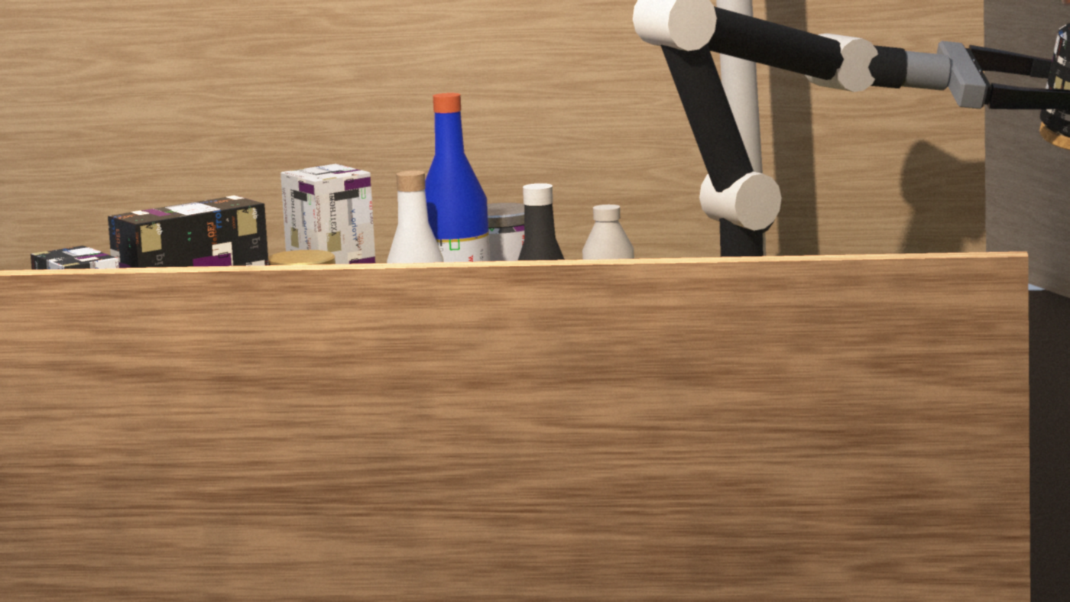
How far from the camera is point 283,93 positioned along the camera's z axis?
138.49 inches

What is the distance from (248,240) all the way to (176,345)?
0.530 meters

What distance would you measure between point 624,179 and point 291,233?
524 mm

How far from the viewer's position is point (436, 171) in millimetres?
3021

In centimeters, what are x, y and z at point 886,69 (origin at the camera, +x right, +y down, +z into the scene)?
(39.5, -25.9, 314.7)

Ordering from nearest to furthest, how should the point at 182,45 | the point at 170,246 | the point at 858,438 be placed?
the point at 858,438, the point at 170,246, the point at 182,45

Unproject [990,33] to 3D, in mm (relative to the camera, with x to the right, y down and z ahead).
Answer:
(1227, -722, 7560)

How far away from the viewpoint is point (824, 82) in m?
3.159

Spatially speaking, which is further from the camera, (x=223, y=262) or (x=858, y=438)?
(x=223, y=262)

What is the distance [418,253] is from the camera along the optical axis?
9.695 feet

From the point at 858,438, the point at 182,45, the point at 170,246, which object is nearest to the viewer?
the point at 858,438

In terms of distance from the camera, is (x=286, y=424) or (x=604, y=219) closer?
(x=286, y=424)

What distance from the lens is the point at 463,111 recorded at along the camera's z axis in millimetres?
3495

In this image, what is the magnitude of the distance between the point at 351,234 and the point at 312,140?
44.0 cm

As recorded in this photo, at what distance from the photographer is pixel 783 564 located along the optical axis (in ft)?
8.060

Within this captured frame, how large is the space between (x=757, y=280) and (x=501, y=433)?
0.264m

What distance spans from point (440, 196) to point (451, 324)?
58.5cm

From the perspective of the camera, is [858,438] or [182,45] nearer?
[858,438]

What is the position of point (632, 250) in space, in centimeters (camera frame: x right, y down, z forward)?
(10.8, -5.6, 311.9)

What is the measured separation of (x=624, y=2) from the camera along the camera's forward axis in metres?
3.440

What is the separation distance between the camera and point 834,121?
11.293 feet

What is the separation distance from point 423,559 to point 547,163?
1.085 meters

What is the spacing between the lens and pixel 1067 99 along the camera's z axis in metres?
3.143
